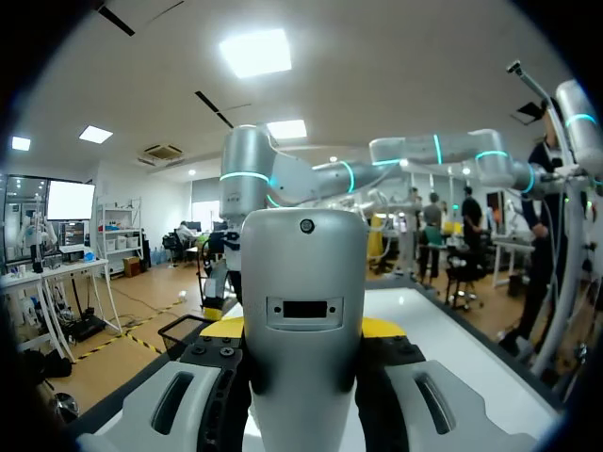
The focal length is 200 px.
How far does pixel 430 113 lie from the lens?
2164mm

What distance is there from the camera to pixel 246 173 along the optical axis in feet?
1.112

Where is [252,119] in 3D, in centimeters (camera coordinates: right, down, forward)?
(-81.6, -174.6, 262.7)

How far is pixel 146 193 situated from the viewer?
148.30 inches

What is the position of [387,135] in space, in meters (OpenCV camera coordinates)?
(1.502, -1.808, 3.154)

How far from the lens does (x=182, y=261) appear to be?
14.248 feet

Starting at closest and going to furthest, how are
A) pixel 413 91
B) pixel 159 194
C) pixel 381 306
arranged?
pixel 381 306 < pixel 413 91 < pixel 159 194

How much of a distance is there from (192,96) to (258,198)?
2498mm

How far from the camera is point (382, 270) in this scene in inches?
146.27

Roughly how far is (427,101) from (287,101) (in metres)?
1.916

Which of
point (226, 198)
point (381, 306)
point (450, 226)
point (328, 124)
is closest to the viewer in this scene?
point (226, 198)

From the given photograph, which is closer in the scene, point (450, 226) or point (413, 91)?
point (413, 91)

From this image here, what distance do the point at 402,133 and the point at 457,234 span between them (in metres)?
2.460

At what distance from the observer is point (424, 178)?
425.2 centimetres

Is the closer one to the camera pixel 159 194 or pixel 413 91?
pixel 413 91

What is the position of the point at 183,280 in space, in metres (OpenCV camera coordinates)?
(-2.296, 0.882, 3.150)

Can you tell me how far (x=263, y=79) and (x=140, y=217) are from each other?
4.149m

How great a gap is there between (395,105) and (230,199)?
289.9 cm

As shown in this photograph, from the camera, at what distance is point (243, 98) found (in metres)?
2.043

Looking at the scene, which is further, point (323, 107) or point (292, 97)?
point (323, 107)

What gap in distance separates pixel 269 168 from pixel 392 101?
2.683m

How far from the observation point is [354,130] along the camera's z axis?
10.197ft

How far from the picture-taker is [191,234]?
438.5 cm
